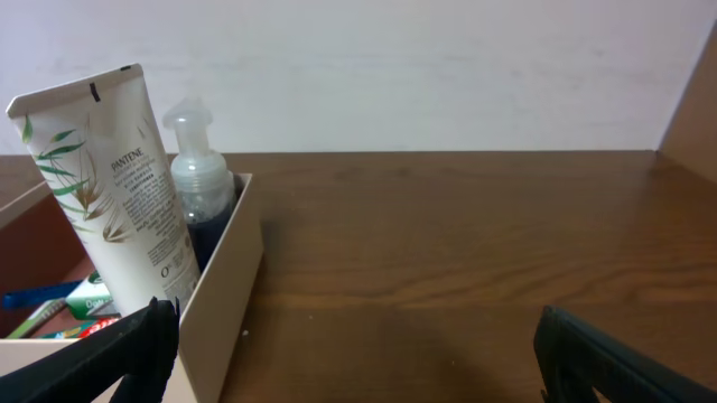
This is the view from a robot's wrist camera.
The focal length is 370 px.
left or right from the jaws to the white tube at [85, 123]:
left
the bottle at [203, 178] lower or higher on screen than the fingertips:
higher
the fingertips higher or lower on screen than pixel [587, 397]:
higher
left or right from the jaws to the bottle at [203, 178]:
left
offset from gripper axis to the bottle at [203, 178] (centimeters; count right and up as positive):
-11.8, -3.0
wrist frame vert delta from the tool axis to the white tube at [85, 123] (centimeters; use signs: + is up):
3.5
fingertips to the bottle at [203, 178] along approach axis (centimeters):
18.7
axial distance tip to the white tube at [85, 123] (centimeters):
8.9
